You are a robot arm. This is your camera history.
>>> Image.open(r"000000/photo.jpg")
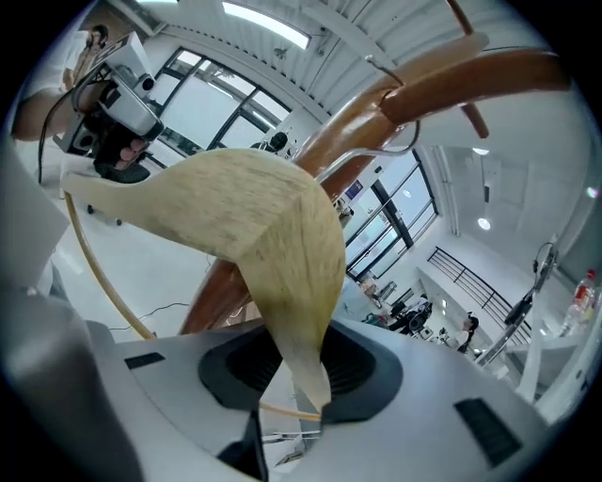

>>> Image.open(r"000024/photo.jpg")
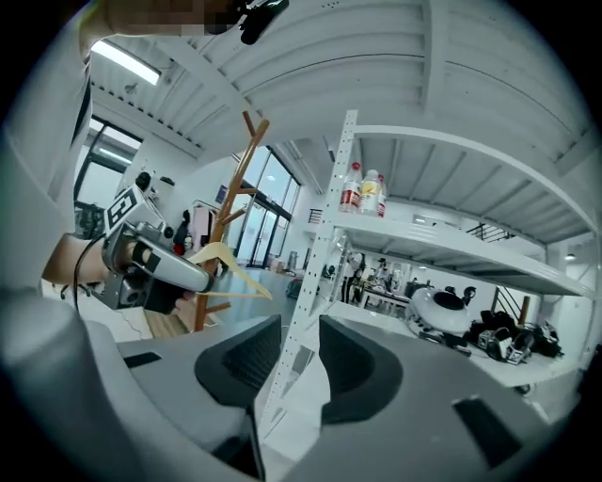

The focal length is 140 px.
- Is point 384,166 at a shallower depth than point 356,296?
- yes
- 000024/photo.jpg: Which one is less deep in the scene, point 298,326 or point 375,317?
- point 298,326
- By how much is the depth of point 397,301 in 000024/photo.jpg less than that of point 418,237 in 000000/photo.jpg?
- 7.9 ft
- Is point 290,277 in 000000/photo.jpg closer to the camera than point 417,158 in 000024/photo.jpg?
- yes
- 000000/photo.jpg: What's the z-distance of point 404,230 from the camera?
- 12.5 ft
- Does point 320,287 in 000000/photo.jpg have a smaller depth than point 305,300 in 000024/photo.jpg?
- yes
